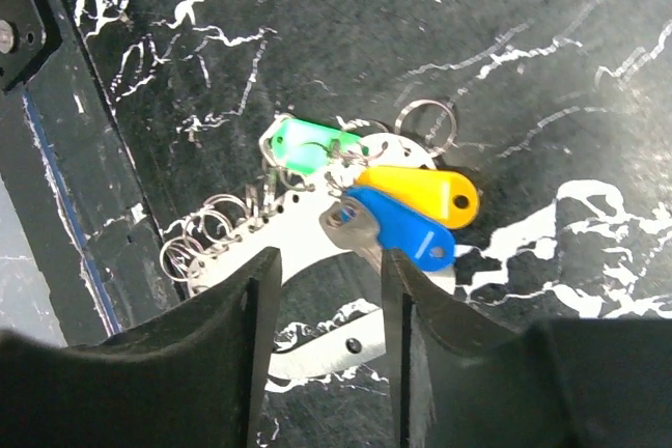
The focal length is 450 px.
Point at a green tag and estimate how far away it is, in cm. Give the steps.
Pixel: (301, 157)
Opposite edges: (305, 175), (318, 125)
Size in pixels = sqrt((318 - 305)^2 + (175 - 125)^2) = 52 px
Physical size ≈ 2.3 cm
Distance from the camera = focal length * physical size / size in pixels = 450 * 2.3 / 52 = 19.9 cm
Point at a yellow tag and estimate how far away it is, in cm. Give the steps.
Pixel: (435, 191)
Opposite edges: (381, 166), (478, 212)
Size in pixels = sqrt((478 - 381)^2 + (212 - 166)^2) = 107 px
Physical size ≈ 4.1 cm
Distance from the camera = focal length * physical size / size in pixels = 450 * 4.1 / 107 = 17.2 cm
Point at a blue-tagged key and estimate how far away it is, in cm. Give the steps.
Pixel: (411, 232)
Opposite edges: (386, 248), (409, 209)
Size in pixels = sqrt((409 - 386)^2 + (248 - 209)^2) = 45 px
Physical size ≈ 1.8 cm
Distance from the camera = focal length * physical size / size in pixels = 450 * 1.8 / 45 = 18.0 cm
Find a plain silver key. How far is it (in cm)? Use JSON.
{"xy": [350, 224], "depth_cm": 17.9}
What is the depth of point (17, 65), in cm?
28.4
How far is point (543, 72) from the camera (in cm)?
15.6
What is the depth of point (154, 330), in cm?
8.1
